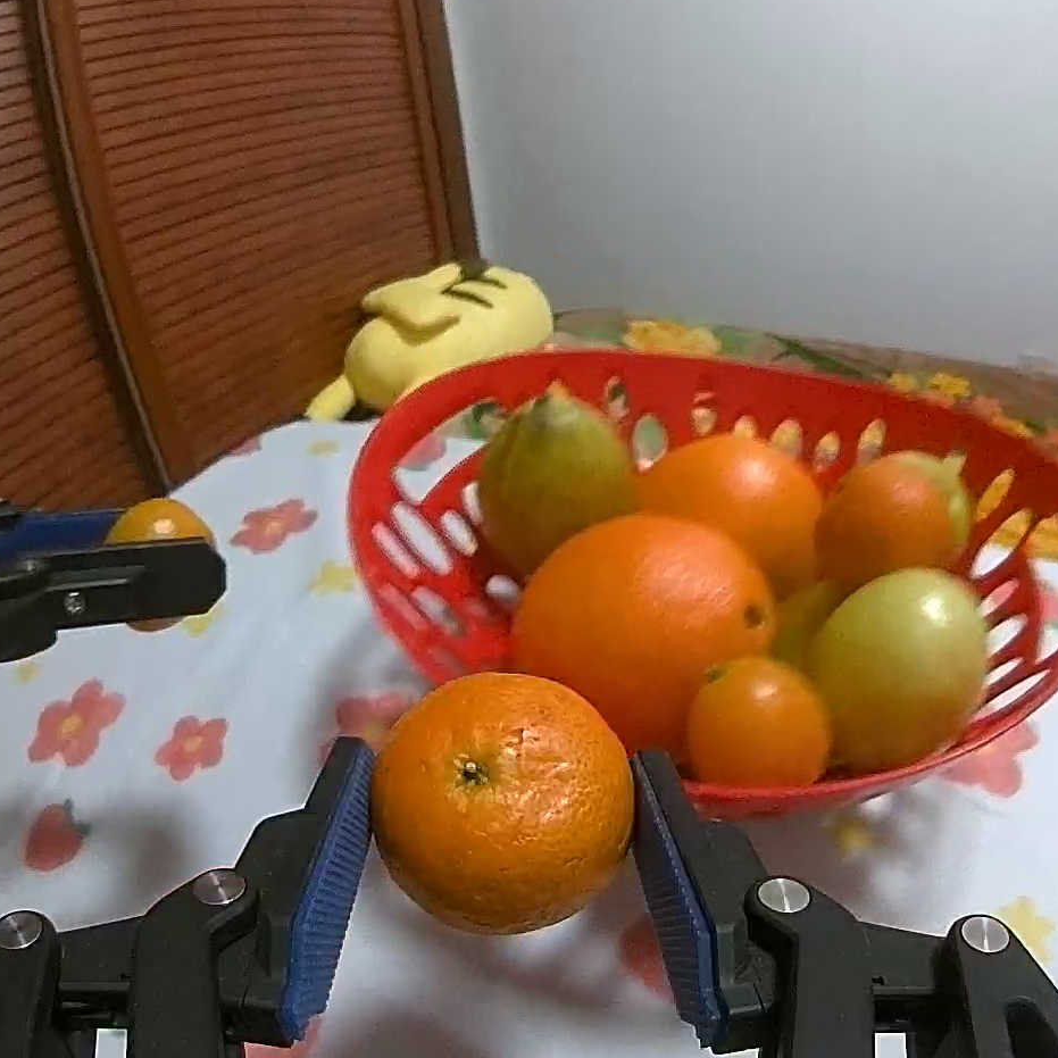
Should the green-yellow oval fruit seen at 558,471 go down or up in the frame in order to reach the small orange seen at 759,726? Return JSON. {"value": "down"}
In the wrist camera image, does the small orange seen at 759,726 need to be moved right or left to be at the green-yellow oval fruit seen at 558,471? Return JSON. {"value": "left"}
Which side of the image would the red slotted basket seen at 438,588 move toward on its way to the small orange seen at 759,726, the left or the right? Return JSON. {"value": "right"}
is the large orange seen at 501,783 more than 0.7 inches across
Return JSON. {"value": true}
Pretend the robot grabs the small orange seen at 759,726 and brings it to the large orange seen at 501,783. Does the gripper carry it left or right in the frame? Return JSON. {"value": "left"}
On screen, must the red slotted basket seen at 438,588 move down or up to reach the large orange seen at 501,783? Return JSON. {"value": "down"}
